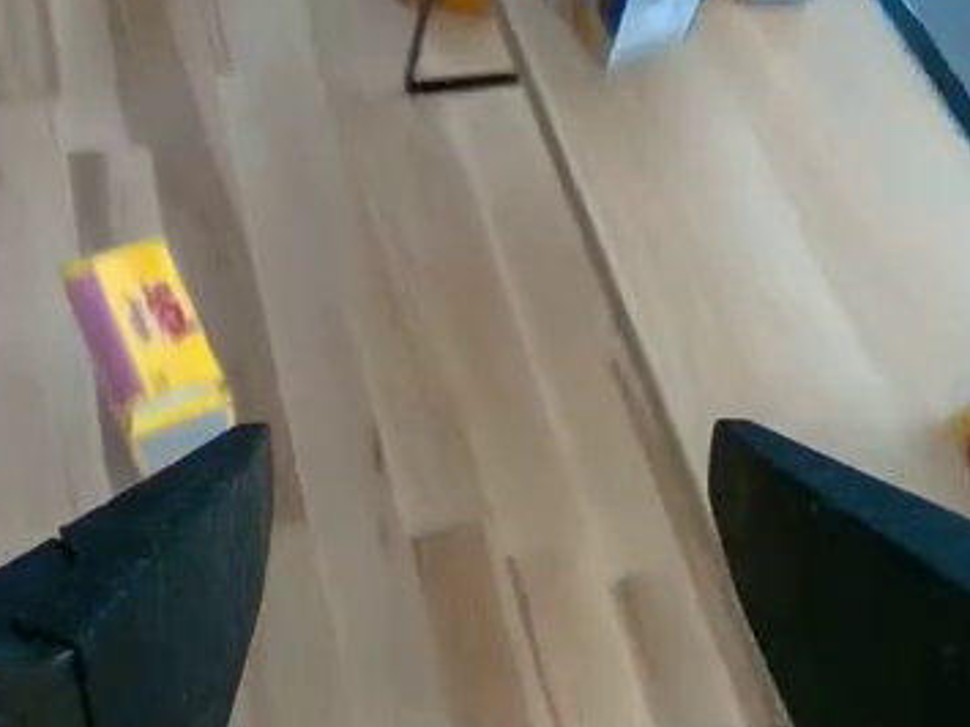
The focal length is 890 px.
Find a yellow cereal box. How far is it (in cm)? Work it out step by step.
Position in the image: (157, 362)
Edges: (99, 372), (200, 329)
Apparent size = √((200 − 99)² + (372 − 329)²) = 110 px
Actual size ≈ 3.8 cm
Distance from the camera = focal length × actual size / apparent size = 890 × 3.8 / 110 = 30.7 cm
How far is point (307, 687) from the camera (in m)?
0.390
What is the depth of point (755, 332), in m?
0.337
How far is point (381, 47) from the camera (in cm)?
57.1
